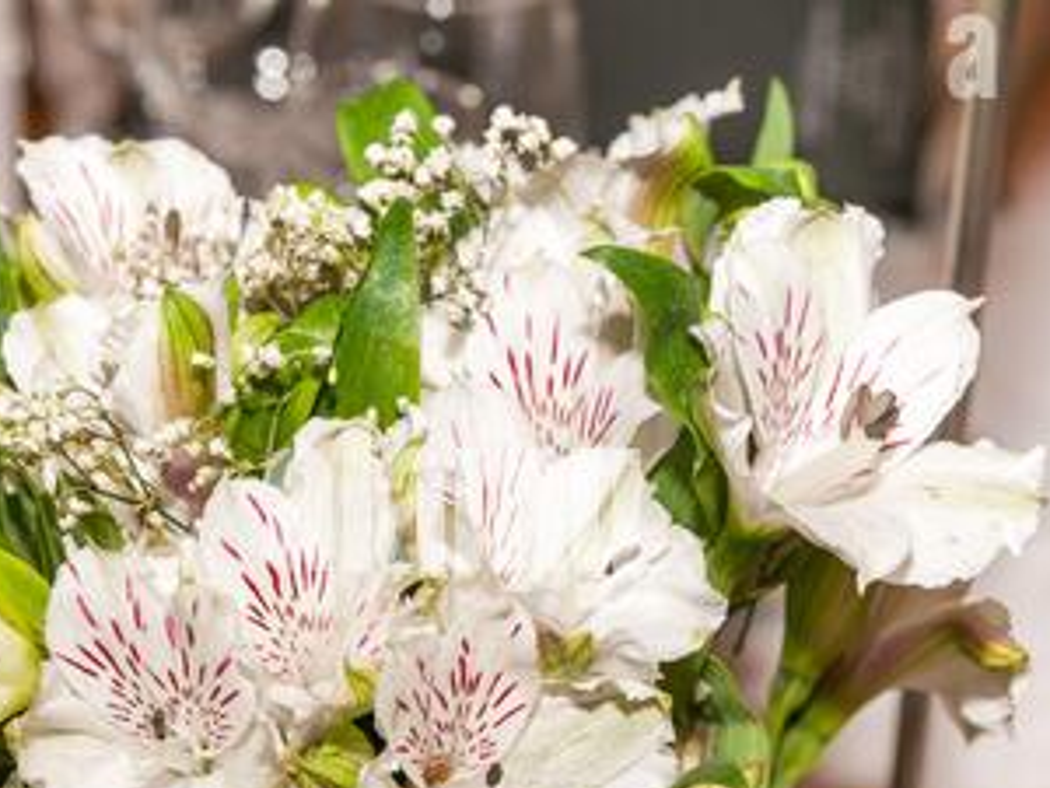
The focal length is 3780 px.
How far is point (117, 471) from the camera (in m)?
0.738
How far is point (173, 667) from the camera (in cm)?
72.6
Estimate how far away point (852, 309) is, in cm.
75.5
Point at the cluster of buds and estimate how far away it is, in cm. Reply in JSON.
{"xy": [99, 457], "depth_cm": 73.4}
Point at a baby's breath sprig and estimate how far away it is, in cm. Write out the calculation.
Location: (407, 176)
Edge pixels: (239, 285), (565, 138)
Span in pixels = sqrt((565 - 239)**2 + (285 - 138)**2) = 358 px
Actual span ~ 7.3 cm
Depth = focal length * actual span / span in pixels = 3780 * 7.3 / 358 = 77.1 cm
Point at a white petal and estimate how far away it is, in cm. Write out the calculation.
Location: (789, 320)
Edge pixels: (768, 457), (806, 208)
Span in pixels = sqrt((806 - 768)**2 + (457 - 208)**2) = 252 px
Actual span ~ 5.0 cm
Depth = focal length * actual span / span in pixels = 3780 * 5.0 / 252 = 75.0 cm
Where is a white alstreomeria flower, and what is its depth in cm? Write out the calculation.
Location: (855, 404)
Edge pixels: (736, 225), (967, 576)
Span in pixels = sqrt((967 - 736)**2 + (576 - 225)**2) = 420 px
Actual span ~ 8.3 cm
Depth = focal length * actual span / span in pixels = 3780 * 8.3 / 420 = 74.7 cm
